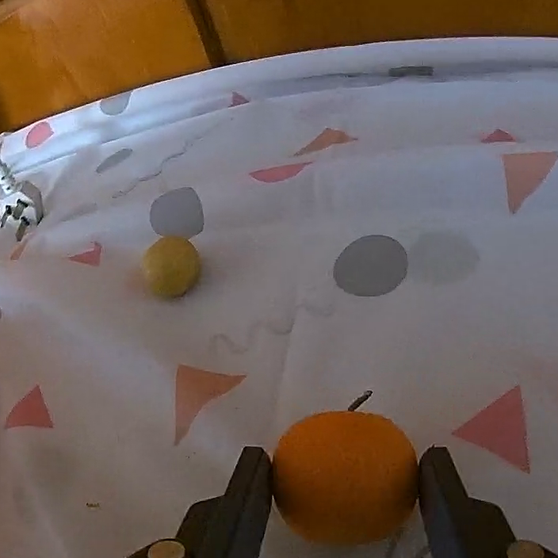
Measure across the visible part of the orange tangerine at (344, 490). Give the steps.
Real size ≈ 3.5 cm
Endpoints: (342, 547), (347, 409)
Size in pixels = sqrt((347 - 342)^2 + (547 - 409)^2) = 138 px
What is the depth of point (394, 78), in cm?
29.7
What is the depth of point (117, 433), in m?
0.17
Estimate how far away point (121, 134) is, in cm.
33.2
